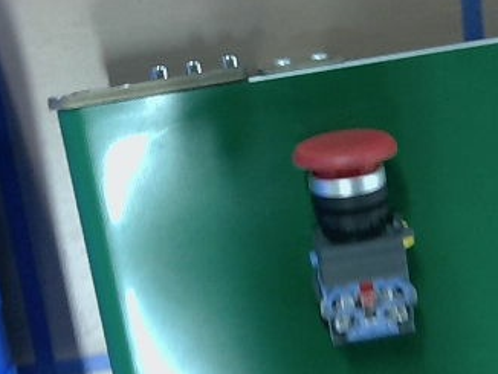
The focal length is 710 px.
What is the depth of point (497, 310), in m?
0.30
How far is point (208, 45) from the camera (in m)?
0.35
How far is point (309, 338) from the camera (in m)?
0.30
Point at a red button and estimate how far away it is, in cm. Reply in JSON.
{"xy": [352, 153], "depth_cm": 27.5}
